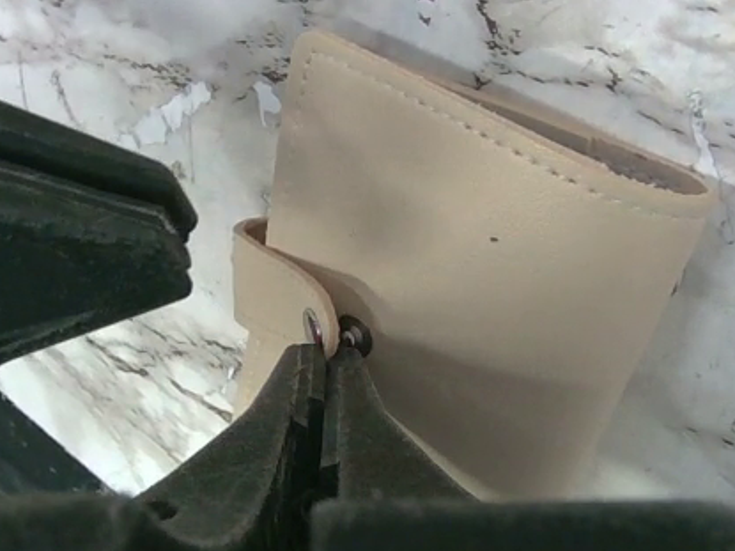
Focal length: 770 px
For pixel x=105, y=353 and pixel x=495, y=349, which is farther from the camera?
pixel x=105, y=353
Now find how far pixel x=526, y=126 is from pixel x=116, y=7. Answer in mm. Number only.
108
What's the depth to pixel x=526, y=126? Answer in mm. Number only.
131
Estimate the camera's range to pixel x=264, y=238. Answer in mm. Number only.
158
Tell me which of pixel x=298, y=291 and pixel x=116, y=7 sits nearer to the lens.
pixel x=298, y=291
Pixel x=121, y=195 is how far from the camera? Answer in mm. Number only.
104
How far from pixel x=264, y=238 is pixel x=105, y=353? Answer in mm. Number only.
116
